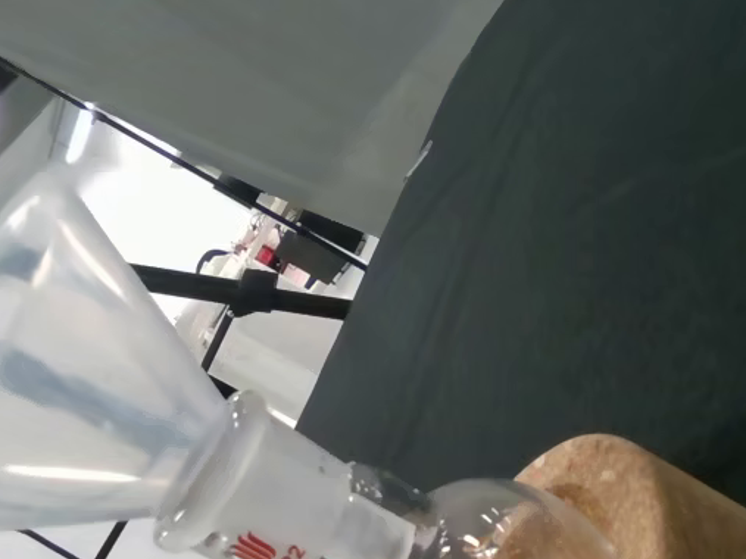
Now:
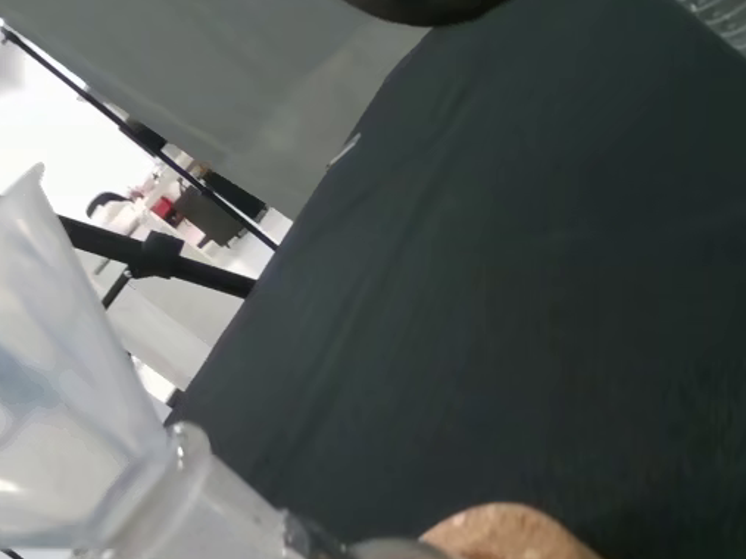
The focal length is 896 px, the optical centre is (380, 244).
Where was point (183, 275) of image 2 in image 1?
[283, 307]
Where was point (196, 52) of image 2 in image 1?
[269, 97]
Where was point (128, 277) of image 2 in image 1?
[231, 316]
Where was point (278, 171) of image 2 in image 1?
[367, 198]
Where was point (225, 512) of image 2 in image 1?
[287, 465]
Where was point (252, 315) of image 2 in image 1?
[351, 331]
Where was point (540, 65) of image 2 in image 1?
[589, 28]
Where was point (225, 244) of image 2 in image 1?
[331, 282]
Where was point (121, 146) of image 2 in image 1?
[218, 204]
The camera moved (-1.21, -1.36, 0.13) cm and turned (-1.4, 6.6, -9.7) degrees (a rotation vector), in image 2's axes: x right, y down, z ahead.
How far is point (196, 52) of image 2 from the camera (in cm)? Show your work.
In image 1: (269, 97)
Lens distortion: small
With the camera's turn undone = (269, 97) rotated by (1.4, -6.6, 9.7) degrees = (191, 45)
Shift in y = 45 − 52 = -7 px, too small to triangulate
Estimated depth ≈ 198.7 cm
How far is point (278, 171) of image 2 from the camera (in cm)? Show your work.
In image 1: (367, 198)
Lens distortion: small
With the camera's turn undone = (367, 198) rotated by (1.4, -6.6, 9.7) degrees = (273, 165)
Shift in y = 165 − 171 = -6 px, too small to triangulate
Estimated depth ≈ 227.5 cm
